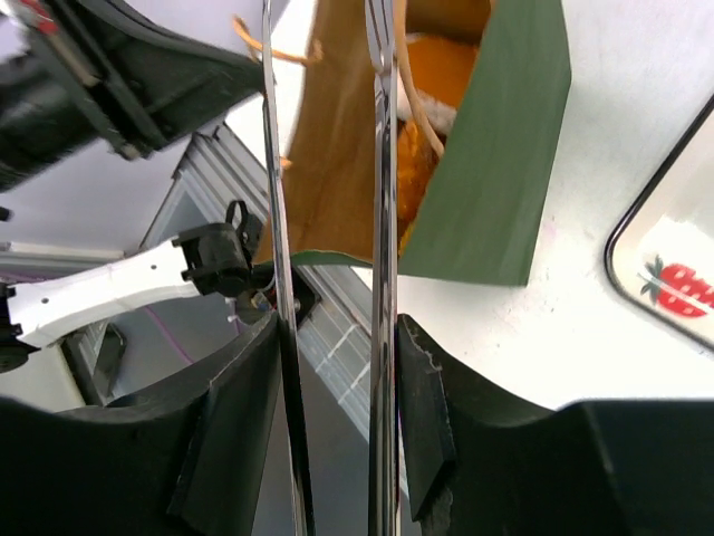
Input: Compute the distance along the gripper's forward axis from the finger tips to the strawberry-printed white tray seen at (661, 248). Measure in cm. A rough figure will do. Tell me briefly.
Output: 18cm or so.
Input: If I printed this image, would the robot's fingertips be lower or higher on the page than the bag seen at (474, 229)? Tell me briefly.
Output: The robot's fingertips are lower in the image.
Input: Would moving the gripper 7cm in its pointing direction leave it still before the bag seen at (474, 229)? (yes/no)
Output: Yes
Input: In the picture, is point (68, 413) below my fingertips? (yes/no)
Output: Yes.
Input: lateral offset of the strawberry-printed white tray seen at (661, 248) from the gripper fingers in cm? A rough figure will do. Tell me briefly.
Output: Around 27cm right.
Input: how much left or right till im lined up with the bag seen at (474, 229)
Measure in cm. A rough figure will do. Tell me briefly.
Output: Should be 8cm right.
